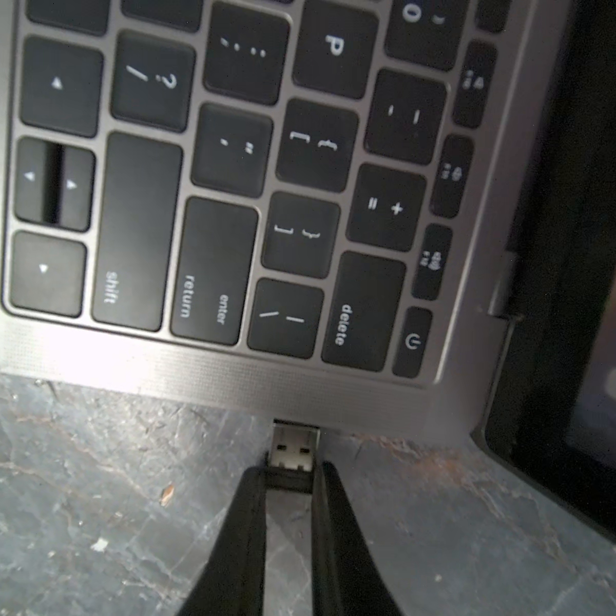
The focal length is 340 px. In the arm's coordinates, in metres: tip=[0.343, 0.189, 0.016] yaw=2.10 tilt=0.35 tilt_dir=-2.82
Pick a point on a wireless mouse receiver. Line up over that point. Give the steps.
Wireless mouse receiver: pixel (294, 451)
Going straight down, the gripper lands at: (289, 494)
Error right in the picture ≈ 0.002 m
Error up in the picture ≈ 0.011 m
Picture right, in the arm's axes = (cos(yaw), sin(yaw)) = (cos(2.10), sin(2.10)) = (-0.505, 0.863)
Picture up, in the arm's axes = (-sin(yaw), cos(yaw)) = (-0.863, -0.505)
Move = error right · picture right + error up · picture up = 0.002 · (-0.505, 0.863) + 0.011 · (-0.863, -0.505) = (-0.011, -0.004) m
Goal = tip + move = (0.343, 0.189) + (-0.011, -0.004) = (0.332, 0.185) m
Length of the move = √((-0.011)² + (-0.004)²) = 0.012 m
Lined up before the move (within 0.02 m)? 0.012 < 0.02, so yes
